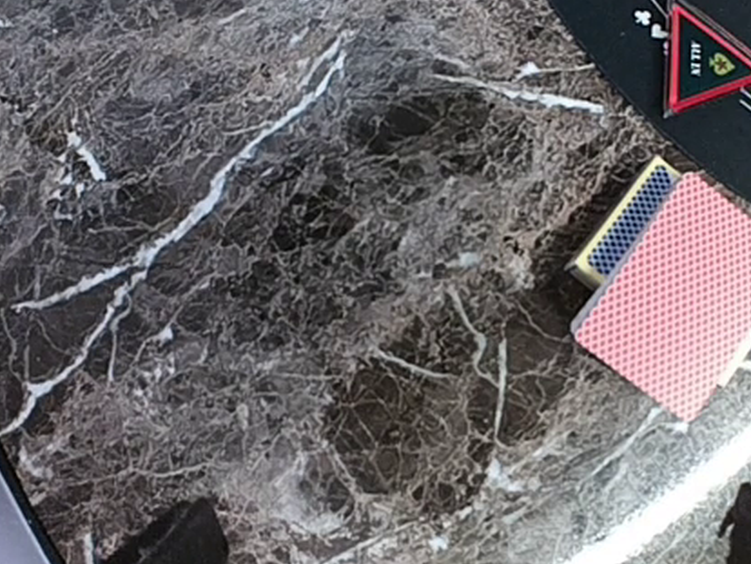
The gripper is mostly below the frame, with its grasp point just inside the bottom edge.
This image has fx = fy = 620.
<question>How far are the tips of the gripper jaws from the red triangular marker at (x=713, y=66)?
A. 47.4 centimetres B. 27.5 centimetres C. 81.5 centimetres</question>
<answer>B</answer>
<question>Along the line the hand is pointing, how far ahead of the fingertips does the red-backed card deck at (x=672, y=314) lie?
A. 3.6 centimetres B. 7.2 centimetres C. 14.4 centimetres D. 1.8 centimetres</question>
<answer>C</answer>
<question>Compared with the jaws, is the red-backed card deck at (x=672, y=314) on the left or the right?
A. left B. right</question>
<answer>B</answer>
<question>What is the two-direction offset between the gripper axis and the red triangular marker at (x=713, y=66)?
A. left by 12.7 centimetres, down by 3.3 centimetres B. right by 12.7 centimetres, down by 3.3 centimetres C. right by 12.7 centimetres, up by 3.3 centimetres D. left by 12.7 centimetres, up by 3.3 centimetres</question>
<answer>C</answer>
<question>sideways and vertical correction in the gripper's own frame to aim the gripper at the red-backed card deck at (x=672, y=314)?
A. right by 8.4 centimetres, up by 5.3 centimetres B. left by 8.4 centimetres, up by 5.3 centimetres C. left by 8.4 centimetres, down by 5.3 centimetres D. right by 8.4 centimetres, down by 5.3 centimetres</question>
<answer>D</answer>
